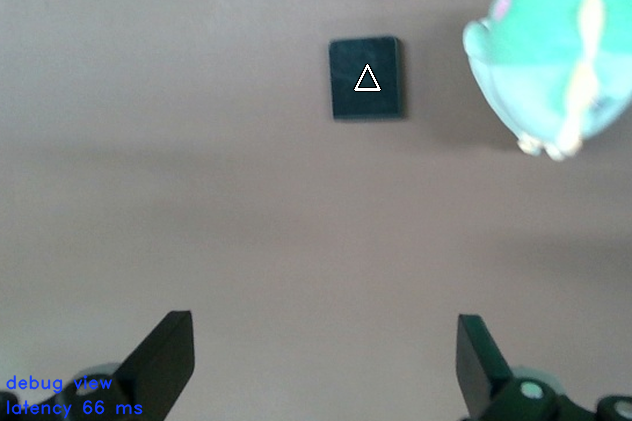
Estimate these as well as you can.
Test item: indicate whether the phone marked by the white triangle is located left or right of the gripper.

Looks like right.

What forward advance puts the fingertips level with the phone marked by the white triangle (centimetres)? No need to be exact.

Something like 31 cm.

